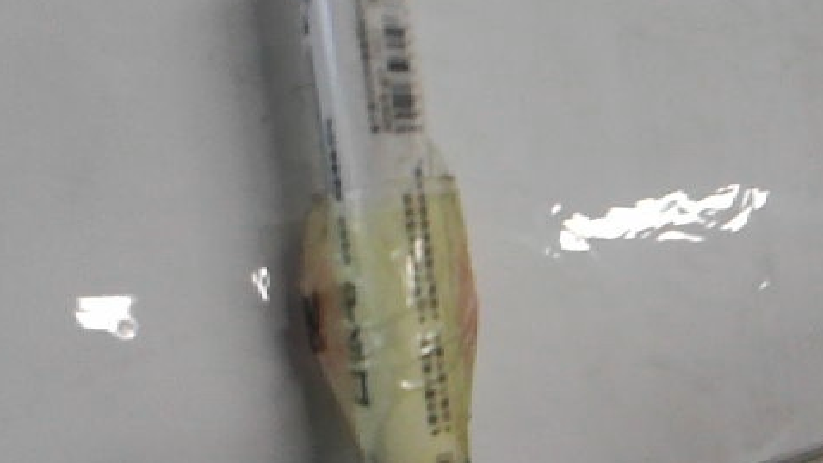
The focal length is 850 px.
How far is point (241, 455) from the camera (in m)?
0.131
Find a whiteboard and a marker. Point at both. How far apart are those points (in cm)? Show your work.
Whiteboard: pixel (102, 90), depth ≈ 12.0 cm
Marker: pixel (386, 283), depth ≈ 12.0 cm
Difference in the image plane ≈ 4.8 cm
Depth difference = 12.0 - 12.0 = 0.0 cm
Total distance = √(difference in the image plane² + depth difference²) = √(4.8² + 0.0²) = 4.8 cm
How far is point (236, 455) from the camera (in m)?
0.131
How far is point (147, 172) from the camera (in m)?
0.123
